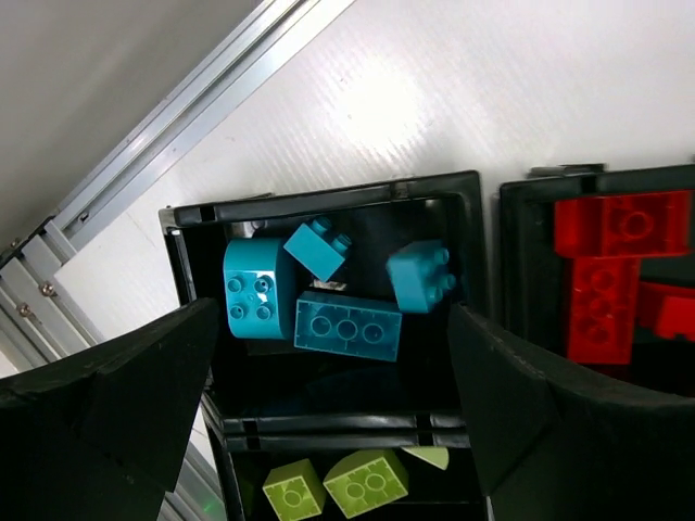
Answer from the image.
please estimate depth for point [148, 55]
Tell me briefly.
Answer: It's 269 mm away.
From point [57, 21], how far is point [148, 55]? Tell me briefly.
Answer: About 63 mm apart.
How far is point [438, 54] from point [601, 358]? Tell me briefly.
Answer: ~197 mm
How far back from the lens is point [601, 358]? Tell me briefly.
Answer: Looks like 240 mm.
Figure out the depth difference between point [438, 54] and the closer point [544, 385]
Tell me briefly.
Answer: I'd say 166 mm.
If I'm looking through this camera, how far away is point [374, 356]? Tell me briefly.
Answer: Roughly 257 mm.
What depth does the camera see point [57, 21] at? Tell me briefly.
Answer: I'd say 210 mm.
